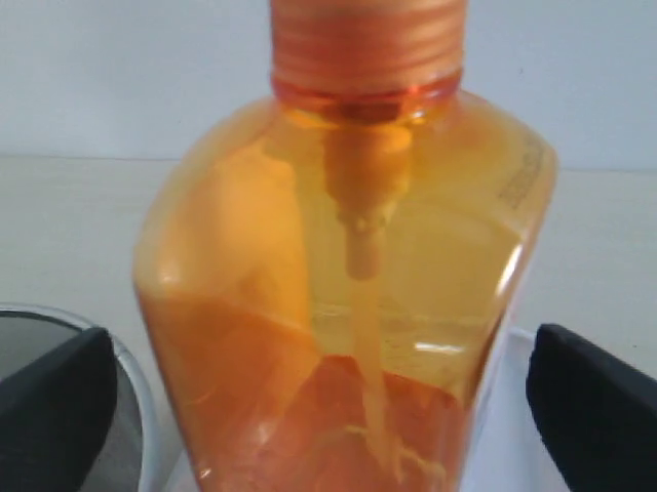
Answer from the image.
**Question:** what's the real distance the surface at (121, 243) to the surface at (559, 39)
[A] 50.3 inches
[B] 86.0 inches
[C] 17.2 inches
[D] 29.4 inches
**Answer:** [C] 17.2 inches

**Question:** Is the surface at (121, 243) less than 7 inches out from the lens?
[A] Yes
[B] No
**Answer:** [B] No

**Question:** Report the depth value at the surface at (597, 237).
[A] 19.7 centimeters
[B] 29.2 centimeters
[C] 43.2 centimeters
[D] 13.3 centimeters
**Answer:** [C] 43.2 centimeters

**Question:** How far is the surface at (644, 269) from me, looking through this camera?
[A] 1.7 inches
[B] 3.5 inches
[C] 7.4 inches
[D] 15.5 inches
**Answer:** [D] 15.5 inches

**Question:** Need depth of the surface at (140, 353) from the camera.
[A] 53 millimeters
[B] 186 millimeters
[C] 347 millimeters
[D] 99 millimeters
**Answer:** [C] 347 millimeters

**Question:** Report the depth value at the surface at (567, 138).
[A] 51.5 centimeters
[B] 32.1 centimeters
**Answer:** [A] 51.5 centimeters

